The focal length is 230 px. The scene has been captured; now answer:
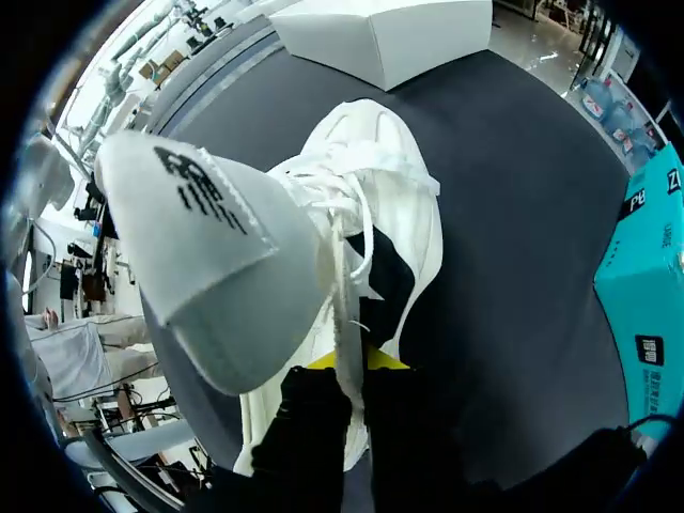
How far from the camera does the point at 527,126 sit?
21.1 cm

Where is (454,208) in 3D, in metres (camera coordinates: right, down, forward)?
(0.104, -0.058, 0.221)

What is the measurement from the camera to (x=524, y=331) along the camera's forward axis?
181 millimetres

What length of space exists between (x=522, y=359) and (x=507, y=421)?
78 mm

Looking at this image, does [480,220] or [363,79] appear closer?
[480,220]

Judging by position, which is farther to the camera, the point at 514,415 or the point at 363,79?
the point at 363,79

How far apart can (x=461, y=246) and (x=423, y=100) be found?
22.2 centimetres

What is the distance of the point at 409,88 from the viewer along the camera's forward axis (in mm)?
264

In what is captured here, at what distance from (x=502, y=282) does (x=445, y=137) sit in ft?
0.617

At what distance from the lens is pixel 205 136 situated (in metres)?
0.380

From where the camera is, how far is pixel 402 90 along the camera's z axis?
0.872 ft

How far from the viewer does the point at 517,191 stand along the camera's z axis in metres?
0.205

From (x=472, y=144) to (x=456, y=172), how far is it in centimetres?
5.3

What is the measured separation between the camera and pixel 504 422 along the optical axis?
164mm

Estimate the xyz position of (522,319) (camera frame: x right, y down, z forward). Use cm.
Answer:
(17.2, 5.9, 18.4)

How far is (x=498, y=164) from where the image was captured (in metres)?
0.216

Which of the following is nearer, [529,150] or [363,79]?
[529,150]
